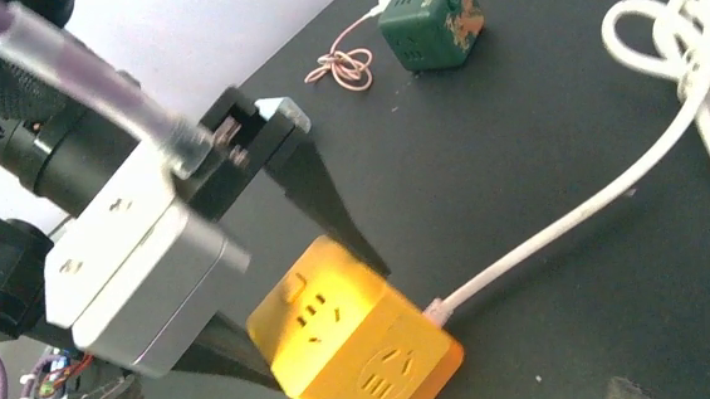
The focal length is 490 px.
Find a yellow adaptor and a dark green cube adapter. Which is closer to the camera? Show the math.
Yellow adaptor: at (347, 346), depth: about 19.9 cm
Dark green cube adapter: at (431, 23), depth: about 36.1 cm
Compare the depths: 19.9 < 36.1
Answer: yellow adaptor
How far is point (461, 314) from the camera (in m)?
0.275
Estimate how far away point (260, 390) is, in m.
0.330
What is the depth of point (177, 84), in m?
0.679
